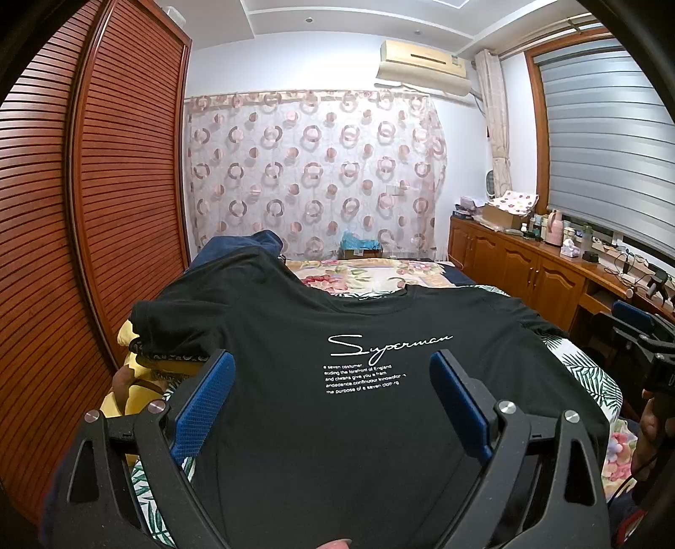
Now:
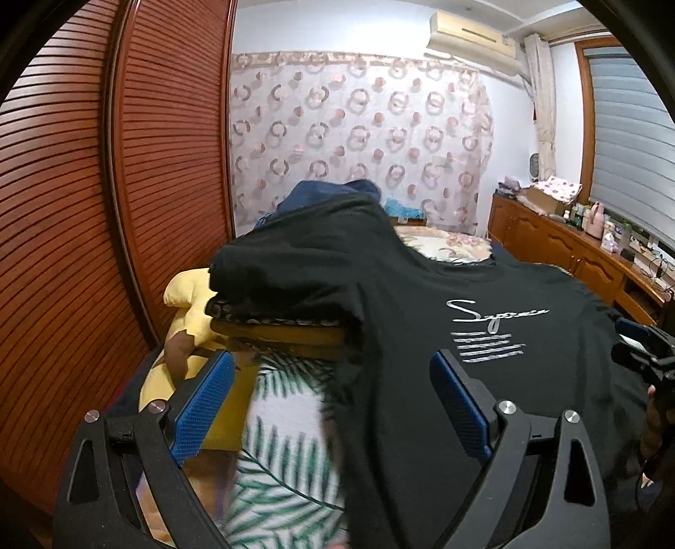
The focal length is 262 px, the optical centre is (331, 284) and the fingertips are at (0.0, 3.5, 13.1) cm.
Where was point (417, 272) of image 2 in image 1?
[305, 312]
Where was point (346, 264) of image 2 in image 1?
[220, 313]
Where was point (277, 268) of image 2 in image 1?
[170, 317]
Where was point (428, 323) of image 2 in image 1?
[298, 359]
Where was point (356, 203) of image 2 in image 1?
[245, 256]
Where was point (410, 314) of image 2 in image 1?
[282, 351]
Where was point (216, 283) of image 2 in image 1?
[135, 329]
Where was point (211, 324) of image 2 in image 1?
[136, 360]
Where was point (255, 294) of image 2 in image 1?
[155, 337]
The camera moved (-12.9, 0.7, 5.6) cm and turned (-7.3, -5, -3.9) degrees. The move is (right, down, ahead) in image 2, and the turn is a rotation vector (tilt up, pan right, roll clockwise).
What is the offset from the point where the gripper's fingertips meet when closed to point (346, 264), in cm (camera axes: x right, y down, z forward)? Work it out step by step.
Same point in image 1: (220, 313)
Lens distortion: too large to triangulate
Depth ≈ 26.4 cm
Right of the camera = (x - centre x) * depth / focal length = (346 - 331) * 26.4 / 262 = 1.5 cm
Down from the camera = (y - centre y) * depth / focal length = (264 - 284) * 26.4 / 262 = -2.0 cm
Offset = (right, down, depth) - fingertips = (1.5, -2.0, 26.4) - (0.0, 3.5, 13.1) = (1.5, -5.5, 13.3) cm
Is that point where the fingertips would close? no
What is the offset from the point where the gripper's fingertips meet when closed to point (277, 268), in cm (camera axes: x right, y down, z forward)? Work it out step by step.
Same point in image 1: (170, 317)
Lens distortion: too large to triangulate
Depth ≈ 24.5 cm
Right of the camera = (x - centre x) * depth / focal length = (277 - 331) * 24.5 / 262 = -5.0 cm
Down from the camera = (y - centre y) * depth / focal length = (268 - 284) * 24.5 / 262 = -1.5 cm
Offset = (right, down, depth) - fingertips = (-5.0, -1.5, 24.5) - (0.0, 3.5, 13.1) = (-5.0, -5.0, 11.4) cm
Is that point where the fingertips would close? no
